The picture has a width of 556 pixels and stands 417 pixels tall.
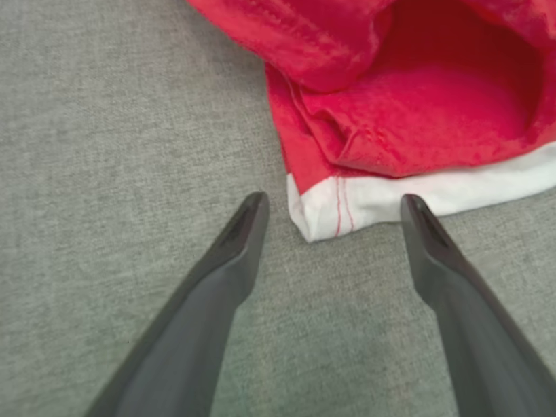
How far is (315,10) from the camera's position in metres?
0.09

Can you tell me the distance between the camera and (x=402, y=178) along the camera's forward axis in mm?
108

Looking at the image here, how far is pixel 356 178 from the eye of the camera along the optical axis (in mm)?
106

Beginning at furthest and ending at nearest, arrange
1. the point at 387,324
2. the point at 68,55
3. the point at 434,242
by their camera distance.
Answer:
the point at 68,55, the point at 387,324, the point at 434,242

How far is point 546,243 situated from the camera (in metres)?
0.11

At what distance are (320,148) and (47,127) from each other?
0.09 metres

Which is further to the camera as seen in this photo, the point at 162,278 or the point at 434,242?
the point at 162,278

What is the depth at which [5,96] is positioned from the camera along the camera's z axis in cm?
11.6

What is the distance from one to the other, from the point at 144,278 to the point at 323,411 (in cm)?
6.4

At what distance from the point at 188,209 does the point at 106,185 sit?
0.085ft

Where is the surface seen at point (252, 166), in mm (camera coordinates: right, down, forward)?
(-8, -14, 111)

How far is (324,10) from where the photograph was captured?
85 millimetres

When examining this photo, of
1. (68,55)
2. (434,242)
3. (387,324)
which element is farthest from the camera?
(68,55)

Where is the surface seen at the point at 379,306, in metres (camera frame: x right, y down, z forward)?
(0.031, 0.031, 0.102)

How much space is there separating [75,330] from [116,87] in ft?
0.25

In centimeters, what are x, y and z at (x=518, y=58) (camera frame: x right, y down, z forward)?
(8.7, -5.5, 10.5)

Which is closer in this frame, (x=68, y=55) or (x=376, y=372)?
(x=376, y=372)

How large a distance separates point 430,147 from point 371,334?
64 millimetres

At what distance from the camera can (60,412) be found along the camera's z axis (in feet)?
0.31

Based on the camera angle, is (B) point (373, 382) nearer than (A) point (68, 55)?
Yes

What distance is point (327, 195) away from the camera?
0.334ft

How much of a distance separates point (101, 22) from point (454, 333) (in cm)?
15.3

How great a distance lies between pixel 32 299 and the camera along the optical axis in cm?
9.9
